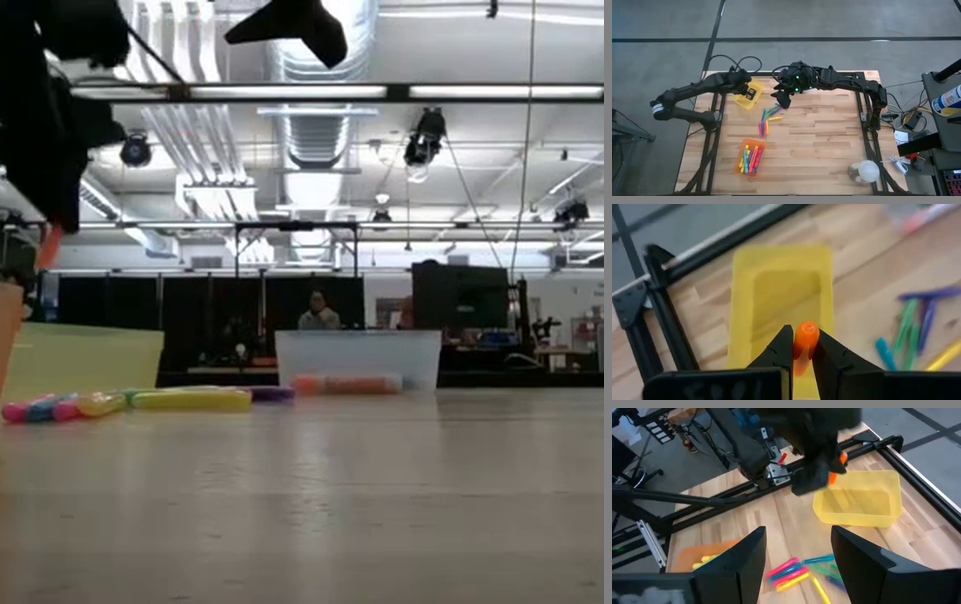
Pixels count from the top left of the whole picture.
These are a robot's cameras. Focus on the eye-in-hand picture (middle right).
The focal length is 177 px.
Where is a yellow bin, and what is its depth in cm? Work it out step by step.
Position in the image: (782, 286)
Edges: (731, 307), (832, 306)
Span in the image = sqrt((832 - 731)^2 + (307 - 306)^2) = 101 px
Physical span ≈ 16.1 cm
Distance = focal length * physical span / span in the image = 177 * 16.1 / 101 = 28.2 cm
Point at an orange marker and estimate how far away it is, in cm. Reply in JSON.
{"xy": [804, 339], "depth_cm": 8.1}
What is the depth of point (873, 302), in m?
0.268
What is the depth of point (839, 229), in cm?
29.1
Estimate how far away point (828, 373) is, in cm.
7.3
